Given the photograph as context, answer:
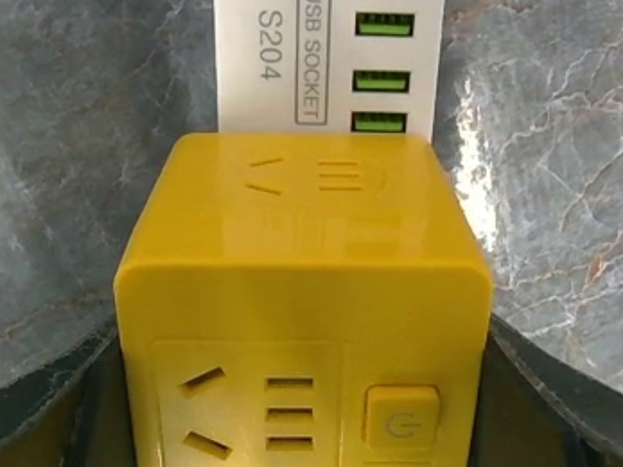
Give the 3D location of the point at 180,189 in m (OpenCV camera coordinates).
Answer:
(-0.024, -0.008, 0.130)

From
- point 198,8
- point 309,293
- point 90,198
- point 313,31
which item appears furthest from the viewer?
point 90,198

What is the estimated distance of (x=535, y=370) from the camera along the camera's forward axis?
0.333ft

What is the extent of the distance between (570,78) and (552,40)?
0.011 meters

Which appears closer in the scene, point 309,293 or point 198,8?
point 309,293

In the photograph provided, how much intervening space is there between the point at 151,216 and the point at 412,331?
0.048 metres

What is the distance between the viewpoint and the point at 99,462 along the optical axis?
4.04 inches

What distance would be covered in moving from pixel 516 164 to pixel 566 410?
0.118 metres

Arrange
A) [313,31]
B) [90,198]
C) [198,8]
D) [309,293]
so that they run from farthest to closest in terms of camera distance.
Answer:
[90,198]
[198,8]
[313,31]
[309,293]

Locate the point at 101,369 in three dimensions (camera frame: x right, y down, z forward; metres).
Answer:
(-0.032, 0.020, 0.106)

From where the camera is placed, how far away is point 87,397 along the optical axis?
98 millimetres

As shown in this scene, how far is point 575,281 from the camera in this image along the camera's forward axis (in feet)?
0.685

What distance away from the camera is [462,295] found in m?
0.110

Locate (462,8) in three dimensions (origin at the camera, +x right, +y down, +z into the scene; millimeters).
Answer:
(39, -58, 178)

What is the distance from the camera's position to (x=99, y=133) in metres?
0.198

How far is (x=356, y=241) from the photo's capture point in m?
0.113

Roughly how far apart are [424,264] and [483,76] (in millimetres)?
94

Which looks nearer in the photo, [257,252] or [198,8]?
[257,252]

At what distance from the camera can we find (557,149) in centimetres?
19.2

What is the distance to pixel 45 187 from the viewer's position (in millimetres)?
206

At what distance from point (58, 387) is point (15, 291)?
13.8 cm

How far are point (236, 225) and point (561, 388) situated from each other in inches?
2.22

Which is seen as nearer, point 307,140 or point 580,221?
point 307,140
